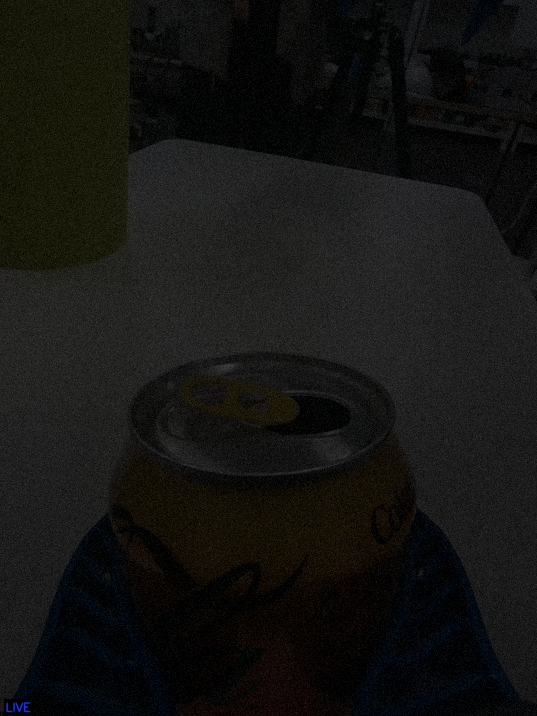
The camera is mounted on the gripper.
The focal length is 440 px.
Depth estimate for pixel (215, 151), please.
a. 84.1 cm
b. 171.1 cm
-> a
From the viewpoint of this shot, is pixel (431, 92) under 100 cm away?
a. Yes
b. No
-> b
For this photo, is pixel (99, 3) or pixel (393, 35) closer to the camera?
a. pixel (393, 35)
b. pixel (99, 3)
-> b
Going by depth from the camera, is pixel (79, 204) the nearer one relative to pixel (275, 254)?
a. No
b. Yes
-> b
